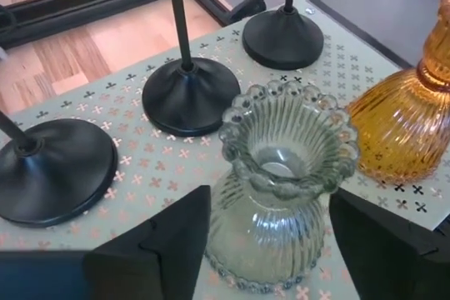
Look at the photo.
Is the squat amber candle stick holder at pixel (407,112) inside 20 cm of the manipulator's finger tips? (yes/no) yes
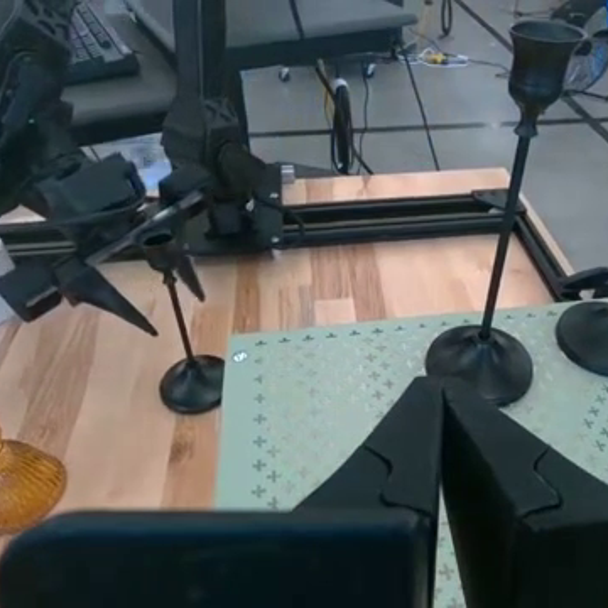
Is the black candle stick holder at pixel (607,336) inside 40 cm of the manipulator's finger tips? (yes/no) yes
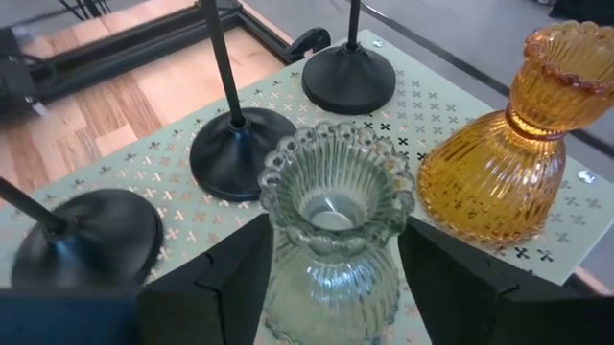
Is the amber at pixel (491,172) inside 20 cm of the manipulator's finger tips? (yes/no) yes
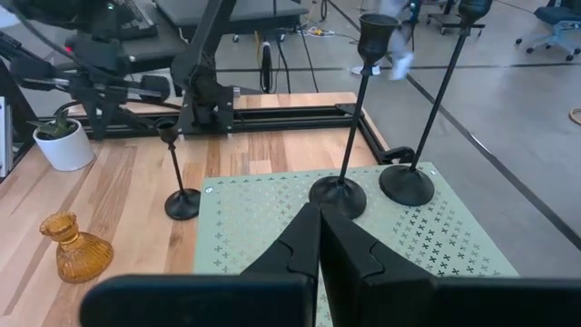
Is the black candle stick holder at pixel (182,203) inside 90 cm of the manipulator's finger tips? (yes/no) yes
